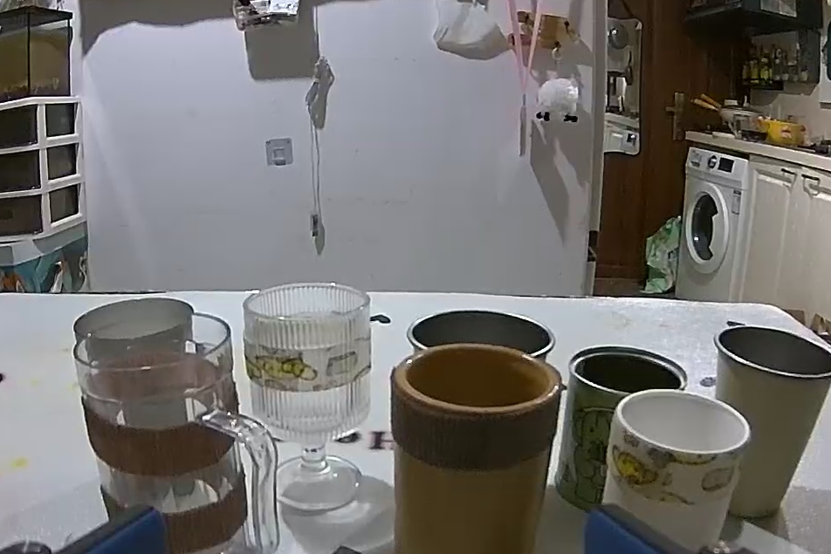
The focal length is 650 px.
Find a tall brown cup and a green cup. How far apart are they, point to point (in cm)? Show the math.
Tall brown cup: at (476, 412), depth ~ 23.9 cm
Green cup: at (582, 459), depth ~ 36.1 cm
Gap across the image ~ 9.0 cm
Depth gap = 36.1 - 23.9 = 12.2 cm
Straight-line distance = sqrt(gap across the image**2 + depth gap**2) = sqrt(9.0**2 + 12.2**2) = 15.2 cm
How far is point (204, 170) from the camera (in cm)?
129.7
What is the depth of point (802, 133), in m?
2.373
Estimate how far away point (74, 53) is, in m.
1.204
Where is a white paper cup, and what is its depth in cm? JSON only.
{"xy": [689, 482], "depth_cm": 23.9}
